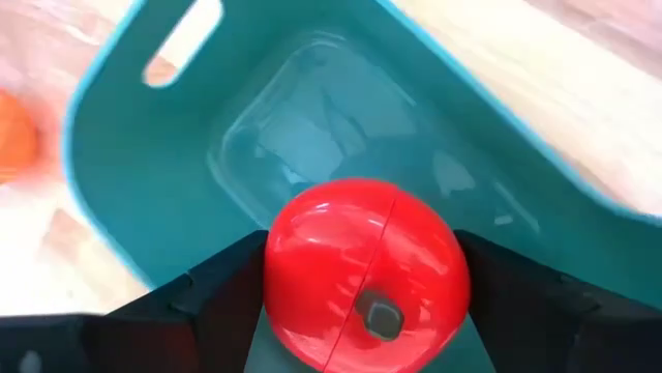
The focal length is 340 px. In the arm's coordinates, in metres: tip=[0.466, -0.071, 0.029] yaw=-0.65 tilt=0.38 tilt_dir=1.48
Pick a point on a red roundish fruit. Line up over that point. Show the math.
Red roundish fruit: at (361, 275)
Where the gripper would land: (364, 248)
Offset right in the image ≈ 0.003 m
Offset up in the image ≈ 0.000 m
Image right, in the arm's axes = (cos(yaw), sin(yaw)) = (cos(-0.65), sin(-0.65)) = (0.796, -0.605)
Image up, in the arm's axes = (-sin(yaw), cos(yaw)) = (0.605, 0.796)
Move = offset right × image right + offset up × image up = 0.003 × (0.796, -0.605) + 0.000 × (0.605, 0.796) = (0.002, -0.002) m
New position = tip + move = (0.466, -0.071) + (0.002, -0.002) = (0.468, -0.073) m
Distance to move = √(0.002² + (-0.002)²) = 0.003 m
Lined up before moving (within 0.02 m)? 0.003 < 0.02, so yes
